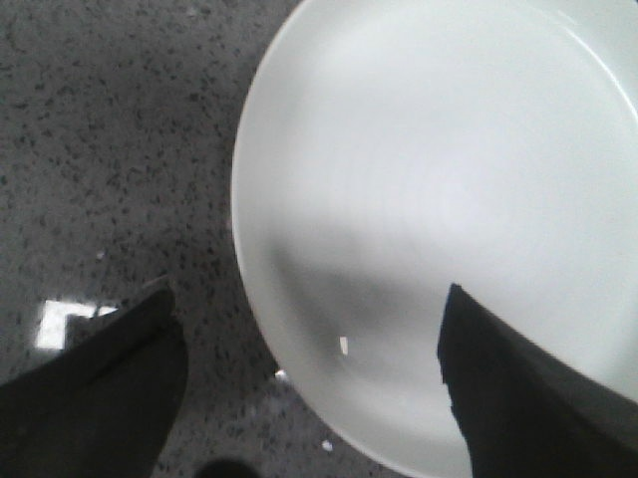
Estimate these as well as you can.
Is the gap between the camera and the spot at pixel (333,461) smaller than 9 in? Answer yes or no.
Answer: Yes
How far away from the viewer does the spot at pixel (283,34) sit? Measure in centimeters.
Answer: 15.5 cm
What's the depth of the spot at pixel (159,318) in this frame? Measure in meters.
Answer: 0.102 m
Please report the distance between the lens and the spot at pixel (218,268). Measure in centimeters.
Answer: 16.8 cm
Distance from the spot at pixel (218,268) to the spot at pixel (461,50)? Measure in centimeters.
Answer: 12.4 cm
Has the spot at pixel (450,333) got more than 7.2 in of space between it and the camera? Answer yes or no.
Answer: No
